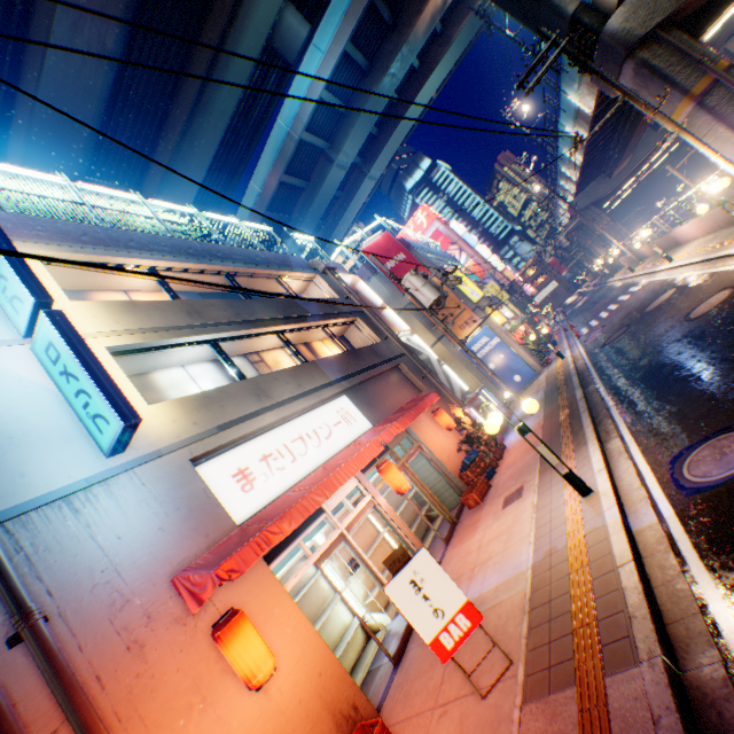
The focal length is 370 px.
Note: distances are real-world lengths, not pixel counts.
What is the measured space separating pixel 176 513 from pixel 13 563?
6.74ft

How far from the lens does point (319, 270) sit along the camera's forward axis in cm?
1827

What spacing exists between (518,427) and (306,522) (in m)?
4.76

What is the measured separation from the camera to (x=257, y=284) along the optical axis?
15.0 metres

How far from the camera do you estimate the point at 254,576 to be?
243 inches

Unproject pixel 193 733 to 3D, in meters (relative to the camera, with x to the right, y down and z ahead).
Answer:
(-2.11, 4.45, 4.45)

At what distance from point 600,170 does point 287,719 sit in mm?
51230

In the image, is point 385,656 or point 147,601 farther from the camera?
point 385,656

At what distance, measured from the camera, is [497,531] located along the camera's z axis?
835 cm

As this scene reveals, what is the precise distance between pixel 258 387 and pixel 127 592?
5243 millimetres

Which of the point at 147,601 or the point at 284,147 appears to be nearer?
the point at 147,601

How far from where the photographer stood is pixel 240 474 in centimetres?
767

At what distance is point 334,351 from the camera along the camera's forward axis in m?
15.8

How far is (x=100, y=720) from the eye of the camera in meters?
3.84

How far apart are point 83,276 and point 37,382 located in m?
4.44

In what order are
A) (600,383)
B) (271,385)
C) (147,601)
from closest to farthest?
(147,601), (271,385), (600,383)

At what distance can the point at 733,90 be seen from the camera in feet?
44.0

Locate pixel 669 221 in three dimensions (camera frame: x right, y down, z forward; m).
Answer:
(34.87, -16.74, 42.34)

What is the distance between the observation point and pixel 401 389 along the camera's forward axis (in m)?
15.5

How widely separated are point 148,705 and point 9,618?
1890 millimetres

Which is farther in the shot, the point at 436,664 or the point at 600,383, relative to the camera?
the point at 600,383

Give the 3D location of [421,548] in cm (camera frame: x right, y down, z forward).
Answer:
(78, 261, 527)

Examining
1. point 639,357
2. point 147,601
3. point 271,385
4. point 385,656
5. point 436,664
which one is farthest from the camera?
point 639,357
